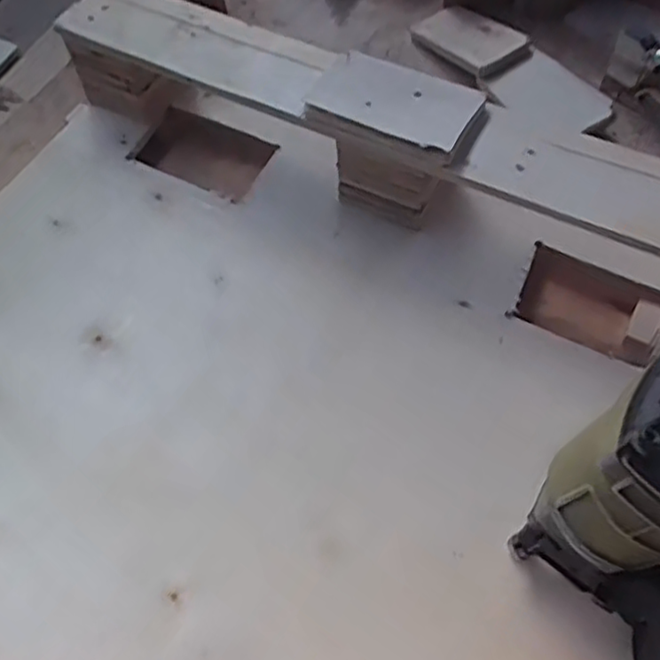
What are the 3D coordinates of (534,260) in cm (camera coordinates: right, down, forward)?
(19.8, -6.8, 66.9)

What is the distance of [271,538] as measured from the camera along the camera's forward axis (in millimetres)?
540

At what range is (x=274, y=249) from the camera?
2.206 feet

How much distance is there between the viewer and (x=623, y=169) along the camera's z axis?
572mm

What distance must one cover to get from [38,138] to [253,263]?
1.076 ft

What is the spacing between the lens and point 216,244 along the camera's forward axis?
679 mm

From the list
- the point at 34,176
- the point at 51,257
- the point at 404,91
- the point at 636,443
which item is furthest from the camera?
the point at 34,176

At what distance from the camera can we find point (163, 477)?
1.874 feet

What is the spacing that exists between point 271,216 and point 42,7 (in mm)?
595

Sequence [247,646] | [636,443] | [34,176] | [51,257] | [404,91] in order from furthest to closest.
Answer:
1. [34,176]
2. [51,257]
3. [404,91]
4. [247,646]
5. [636,443]

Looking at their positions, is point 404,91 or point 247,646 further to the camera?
point 404,91

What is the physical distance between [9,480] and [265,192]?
359 millimetres

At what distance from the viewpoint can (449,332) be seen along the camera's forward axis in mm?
629

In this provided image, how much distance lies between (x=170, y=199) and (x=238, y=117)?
0.12m

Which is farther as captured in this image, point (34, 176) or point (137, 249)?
point (34, 176)

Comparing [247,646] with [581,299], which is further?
[581,299]

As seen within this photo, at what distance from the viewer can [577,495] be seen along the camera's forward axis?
1.262ft

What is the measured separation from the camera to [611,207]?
0.57 m

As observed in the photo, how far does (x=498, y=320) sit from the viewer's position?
62.4 cm

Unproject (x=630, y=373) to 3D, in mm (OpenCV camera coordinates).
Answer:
(257, 38, 589)

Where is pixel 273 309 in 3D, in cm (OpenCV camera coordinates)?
(-5.3, -2.0, 65.3)

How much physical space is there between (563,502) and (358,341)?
0.915ft

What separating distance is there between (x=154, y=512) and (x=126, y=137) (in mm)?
421
